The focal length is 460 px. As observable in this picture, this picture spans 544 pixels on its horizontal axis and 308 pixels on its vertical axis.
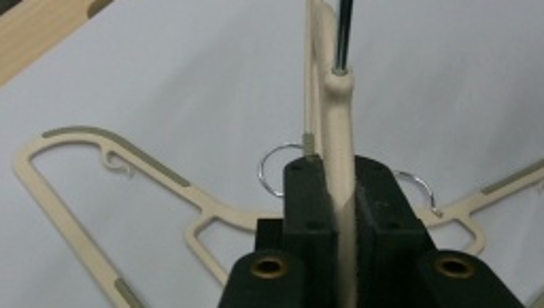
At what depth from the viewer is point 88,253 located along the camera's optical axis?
300 millimetres

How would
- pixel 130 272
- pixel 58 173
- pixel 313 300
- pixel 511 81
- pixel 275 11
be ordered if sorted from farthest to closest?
pixel 275 11
pixel 511 81
pixel 58 173
pixel 130 272
pixel 313 300

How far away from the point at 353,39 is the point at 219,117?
0.479 feet

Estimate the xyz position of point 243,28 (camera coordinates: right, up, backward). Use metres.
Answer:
(-0.025, 0.114, -0.422)

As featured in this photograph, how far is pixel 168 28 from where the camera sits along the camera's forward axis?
0.421 metres

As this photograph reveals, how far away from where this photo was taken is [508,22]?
0.428 meters

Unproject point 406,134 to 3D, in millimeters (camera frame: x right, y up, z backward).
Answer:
(106, 15, -356)

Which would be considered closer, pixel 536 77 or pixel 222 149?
pixel 222 149

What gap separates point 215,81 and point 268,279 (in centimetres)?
33.0

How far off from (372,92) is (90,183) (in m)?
0.229

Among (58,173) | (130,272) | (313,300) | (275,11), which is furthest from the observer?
(275,11)

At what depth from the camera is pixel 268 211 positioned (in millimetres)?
318

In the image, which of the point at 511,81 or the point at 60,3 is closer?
the point at 511,81

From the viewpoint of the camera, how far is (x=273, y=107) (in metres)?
0.371

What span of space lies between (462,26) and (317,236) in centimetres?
41.0

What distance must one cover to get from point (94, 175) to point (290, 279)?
0.974 ft

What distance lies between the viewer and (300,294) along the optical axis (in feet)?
0.212

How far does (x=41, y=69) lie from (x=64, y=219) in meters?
0.148

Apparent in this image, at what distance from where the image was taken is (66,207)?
0.321 m

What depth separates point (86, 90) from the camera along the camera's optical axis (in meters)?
0.379

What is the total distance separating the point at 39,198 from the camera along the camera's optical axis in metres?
0.323

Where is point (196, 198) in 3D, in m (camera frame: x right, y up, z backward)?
(-0.052, -0.031, -0.323)

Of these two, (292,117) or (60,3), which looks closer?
(292,117)
